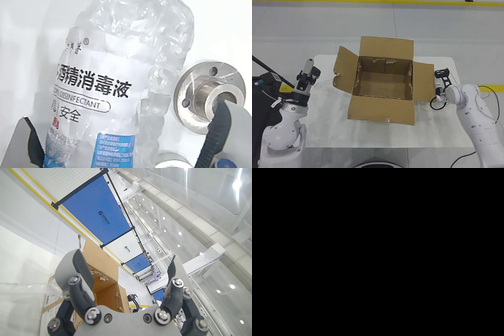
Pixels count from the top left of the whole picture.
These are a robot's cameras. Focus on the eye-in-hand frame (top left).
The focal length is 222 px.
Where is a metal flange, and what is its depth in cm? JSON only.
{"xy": [208, 95], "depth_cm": 15.6}
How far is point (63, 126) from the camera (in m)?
0.109
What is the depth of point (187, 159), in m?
0.189
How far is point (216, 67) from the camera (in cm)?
16.7
